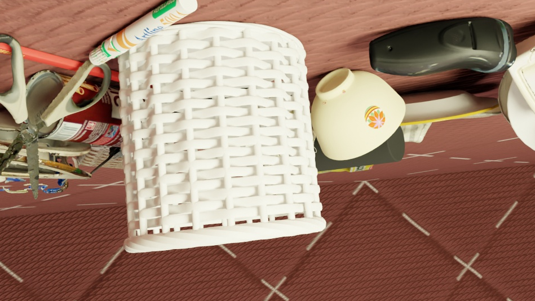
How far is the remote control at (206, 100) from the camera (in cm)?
67.6
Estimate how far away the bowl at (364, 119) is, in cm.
62.3
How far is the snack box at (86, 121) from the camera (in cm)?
56.3
